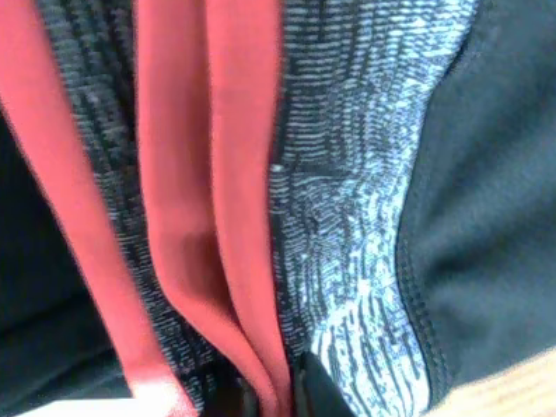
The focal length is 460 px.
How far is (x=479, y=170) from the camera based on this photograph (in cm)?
12.7

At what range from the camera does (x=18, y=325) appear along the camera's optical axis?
0.10m

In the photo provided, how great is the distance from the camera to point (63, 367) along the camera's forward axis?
0.333 ft

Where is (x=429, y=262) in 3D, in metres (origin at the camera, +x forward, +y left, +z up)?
(0.131, -0.044, -0.016)

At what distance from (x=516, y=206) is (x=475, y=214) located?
1.3cm

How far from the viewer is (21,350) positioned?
3.90 inches

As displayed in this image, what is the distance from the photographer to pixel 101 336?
0.10 meters

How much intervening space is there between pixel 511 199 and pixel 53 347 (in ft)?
0.42

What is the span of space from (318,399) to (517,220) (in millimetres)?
96

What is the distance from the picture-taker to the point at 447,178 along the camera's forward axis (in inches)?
4.97

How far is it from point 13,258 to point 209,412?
5.7cm

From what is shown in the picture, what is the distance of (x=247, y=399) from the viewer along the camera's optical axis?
72 mm

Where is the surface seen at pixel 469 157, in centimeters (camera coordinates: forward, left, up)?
(12.6, -5.3, 1.4)

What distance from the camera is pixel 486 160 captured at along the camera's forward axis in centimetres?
12.6

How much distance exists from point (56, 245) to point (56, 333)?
2.1cm

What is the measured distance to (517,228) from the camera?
136 millimetres

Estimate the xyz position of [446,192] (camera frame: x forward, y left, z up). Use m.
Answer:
(0.127, -0.047, 0.004)
